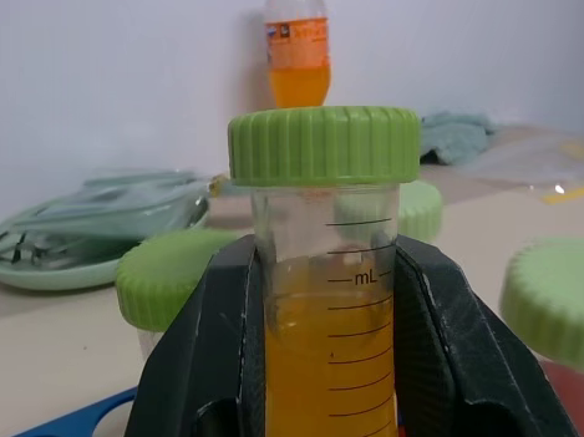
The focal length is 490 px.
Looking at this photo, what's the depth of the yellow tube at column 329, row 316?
around 8.5 cm
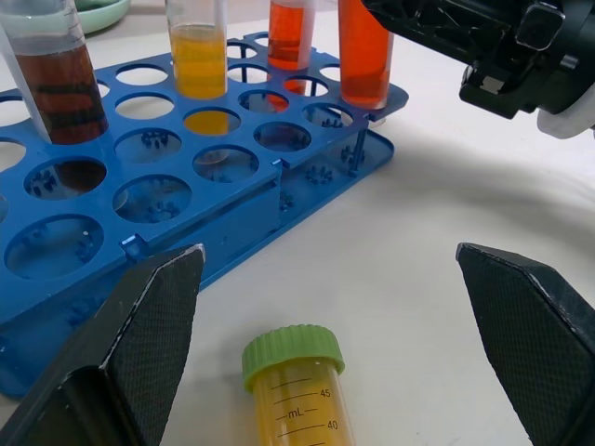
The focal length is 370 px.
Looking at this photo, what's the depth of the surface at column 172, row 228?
around 13.5 cm
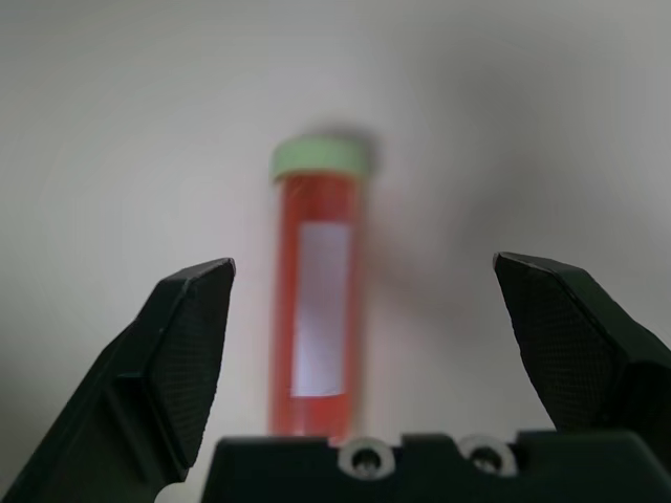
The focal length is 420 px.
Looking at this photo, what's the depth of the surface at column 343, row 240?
around 15.1 cm
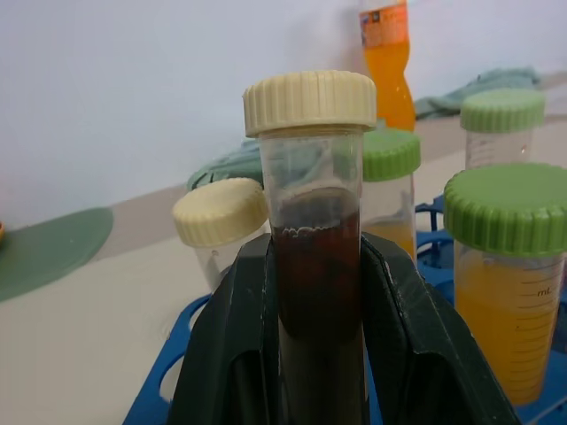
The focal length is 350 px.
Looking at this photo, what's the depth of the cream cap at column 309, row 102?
around 7.1 cm
